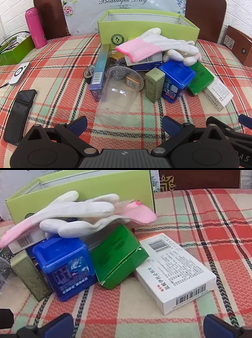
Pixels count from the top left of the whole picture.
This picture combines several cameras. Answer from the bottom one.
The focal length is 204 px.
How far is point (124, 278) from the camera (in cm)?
24.0
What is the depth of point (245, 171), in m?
0.43
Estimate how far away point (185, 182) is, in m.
0.45
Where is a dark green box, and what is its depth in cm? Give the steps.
Location: (118, 258)
Opposite edges: (96, 275), (136, 239)
Span in pixels = √((136 - 96)² + (275 - 239)²) = 54 px
Real span ≈ 6.1 cm
Depth = focal length × real span / span in pixels = 204 × 6.1 / 54 = 23.0 cm
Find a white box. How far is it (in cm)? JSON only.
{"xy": [175, 274], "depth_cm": 20.6}
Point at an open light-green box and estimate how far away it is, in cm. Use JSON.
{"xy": [82, 187], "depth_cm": 30.3}
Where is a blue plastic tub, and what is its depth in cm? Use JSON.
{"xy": [66, 266], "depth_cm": 20.0}
